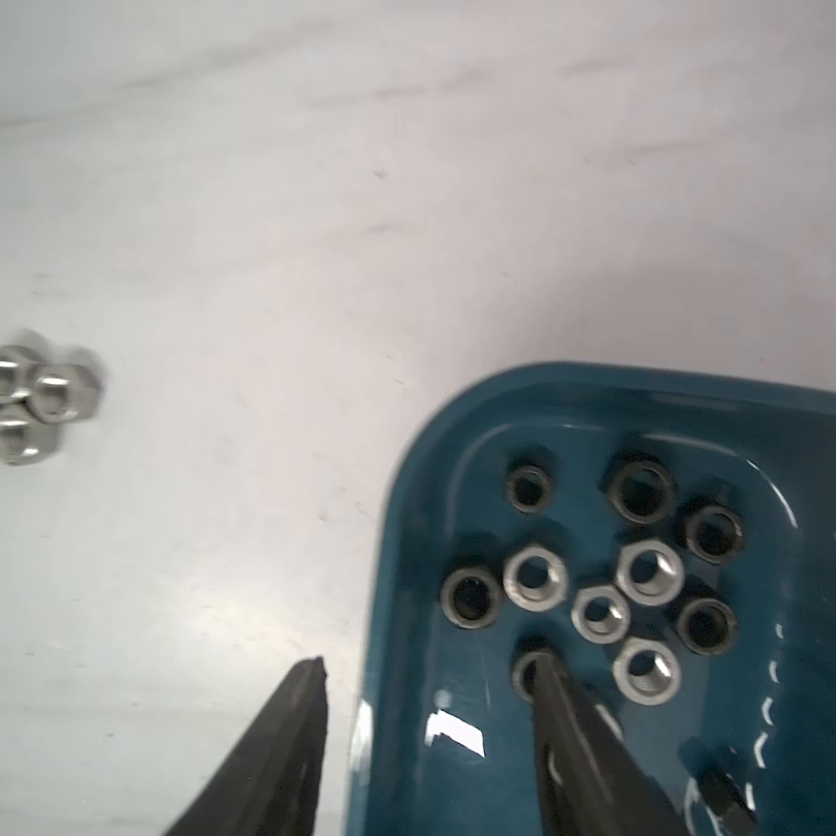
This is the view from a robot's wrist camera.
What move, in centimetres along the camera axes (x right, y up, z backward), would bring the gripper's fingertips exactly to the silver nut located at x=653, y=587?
(8.1, -0.8, -8.0)

